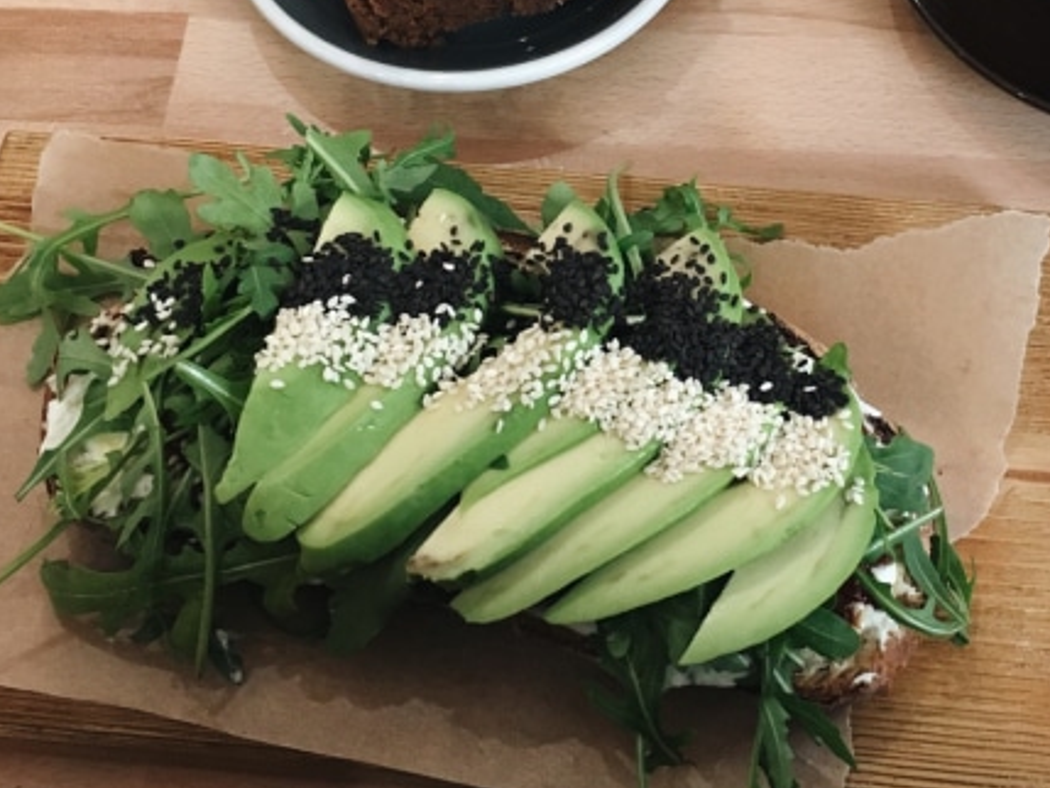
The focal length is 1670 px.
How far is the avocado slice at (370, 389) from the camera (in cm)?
37.9
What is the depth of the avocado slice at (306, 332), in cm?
37.9
